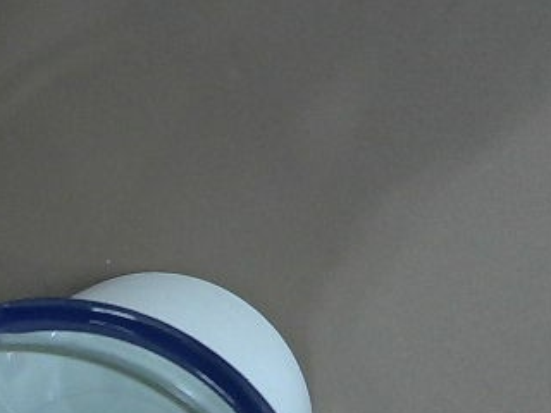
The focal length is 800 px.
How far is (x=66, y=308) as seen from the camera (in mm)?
170

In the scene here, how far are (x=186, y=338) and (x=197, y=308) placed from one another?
2.72 inches

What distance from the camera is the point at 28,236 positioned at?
0.847 ft

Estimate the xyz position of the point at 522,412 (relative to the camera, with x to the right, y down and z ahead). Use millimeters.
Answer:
(75, 63, 250)

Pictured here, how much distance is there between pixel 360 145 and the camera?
0.250 metres

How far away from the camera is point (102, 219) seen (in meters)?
0.256

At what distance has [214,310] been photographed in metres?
0.242

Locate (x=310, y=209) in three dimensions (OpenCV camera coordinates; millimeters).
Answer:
(11, 1, 252)

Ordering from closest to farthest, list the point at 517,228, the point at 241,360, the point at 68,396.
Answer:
1. the point at 68,396
2. the point at 241,360
3. the point at 517,228

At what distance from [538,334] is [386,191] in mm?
63

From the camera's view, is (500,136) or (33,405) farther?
(500,136)

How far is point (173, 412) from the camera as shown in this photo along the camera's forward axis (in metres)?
0.175

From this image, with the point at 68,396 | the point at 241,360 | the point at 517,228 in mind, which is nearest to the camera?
the point at 68,396

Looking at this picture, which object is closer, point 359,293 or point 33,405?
point 33,405

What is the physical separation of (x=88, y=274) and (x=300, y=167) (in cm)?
7.7

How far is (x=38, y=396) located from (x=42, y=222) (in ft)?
0.292

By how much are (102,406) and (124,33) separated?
12.5cm

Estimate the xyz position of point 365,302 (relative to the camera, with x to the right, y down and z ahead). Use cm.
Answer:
(2.8, 3.0, 25.2)

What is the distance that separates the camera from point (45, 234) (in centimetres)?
25.8

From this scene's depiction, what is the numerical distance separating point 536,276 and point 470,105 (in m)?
0.055

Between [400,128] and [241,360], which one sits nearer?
[241,360]

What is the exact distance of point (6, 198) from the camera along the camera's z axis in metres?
0.258

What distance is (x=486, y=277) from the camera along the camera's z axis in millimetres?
249
